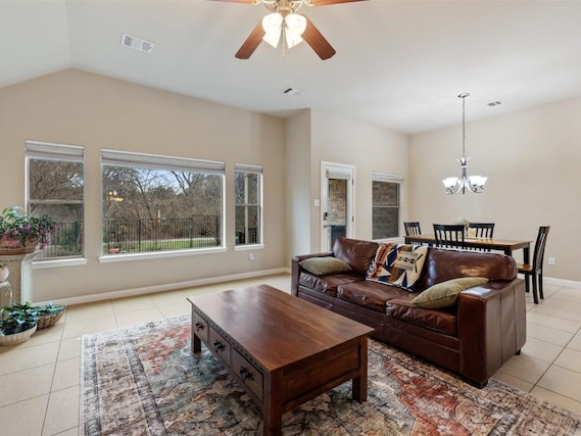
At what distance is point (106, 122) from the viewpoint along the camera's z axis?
393cm

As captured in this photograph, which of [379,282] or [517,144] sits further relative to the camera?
[517,144]

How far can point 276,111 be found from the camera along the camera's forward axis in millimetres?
5291

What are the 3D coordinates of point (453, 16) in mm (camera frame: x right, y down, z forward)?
(1505, -1859, 2732)

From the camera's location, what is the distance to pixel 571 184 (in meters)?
4.73

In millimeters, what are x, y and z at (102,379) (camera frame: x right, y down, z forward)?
(-1384, 1186, 2103)

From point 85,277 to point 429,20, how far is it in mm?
4950

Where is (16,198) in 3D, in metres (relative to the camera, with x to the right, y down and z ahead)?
(-3.28, -0.23, 3.40)

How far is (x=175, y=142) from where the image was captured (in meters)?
4.46

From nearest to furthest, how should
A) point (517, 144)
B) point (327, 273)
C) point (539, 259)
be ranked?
point (327, 273) → point (539, 259) → point (517, 144)

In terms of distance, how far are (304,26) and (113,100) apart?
3.22m

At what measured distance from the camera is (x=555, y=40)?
3114mm

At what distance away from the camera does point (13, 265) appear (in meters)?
2.98

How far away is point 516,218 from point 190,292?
5747 millimetres

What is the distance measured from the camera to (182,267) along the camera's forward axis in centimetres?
460

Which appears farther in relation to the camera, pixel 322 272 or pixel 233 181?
pixel 233 181

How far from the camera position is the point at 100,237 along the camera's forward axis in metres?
3.93

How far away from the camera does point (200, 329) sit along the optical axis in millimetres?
2356

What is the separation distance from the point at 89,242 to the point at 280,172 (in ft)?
10.9

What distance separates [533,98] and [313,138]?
350 cm

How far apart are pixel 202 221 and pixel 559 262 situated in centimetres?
588

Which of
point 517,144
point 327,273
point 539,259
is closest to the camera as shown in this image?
point 327,273

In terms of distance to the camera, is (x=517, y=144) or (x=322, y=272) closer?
(x=322, y=272)
